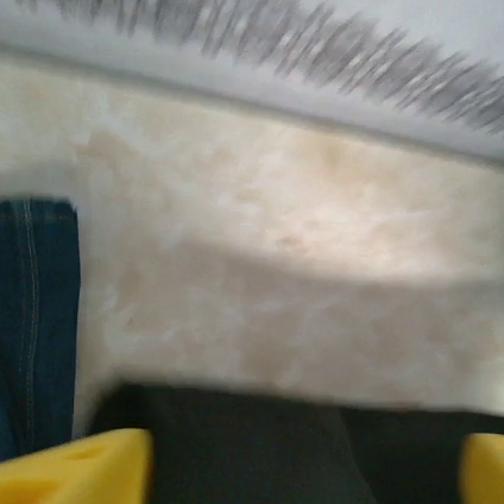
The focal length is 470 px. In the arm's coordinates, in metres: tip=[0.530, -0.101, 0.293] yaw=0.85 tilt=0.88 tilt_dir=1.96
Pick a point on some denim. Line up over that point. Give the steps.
Denim: pixel (5, 256)
Where the gripper would land: (123, 438)
Gap right in the picture ≈ -0.083 m
Gap up in the picture ≈ 0.102 m
Picture right, in the arm's axes = (cos(yaw), sin(yaw)) = (cos(0.85), sin(0.85)) = (0.660, 0.751)
Picture up, in the arm's axes = (-sin(yaw), cos(yaw)) = (-0.751, 0.660)
Move = gap right × picture right + gap up × picture up = -0.083 × (0.660, 0.751) + 0.102 × (-0.751, 0.660) = (-0.131, 0.005) m
New position = tip + move = (0.530, -0.101) + (-0.131, 0.005) = (0.399, -0.096) m
Length of the move = √((-0.131)² + 0.005²) = 0.131 m
Lined up to begin with (within 0.02 m)? 0.131 ≥ 0.02, so no
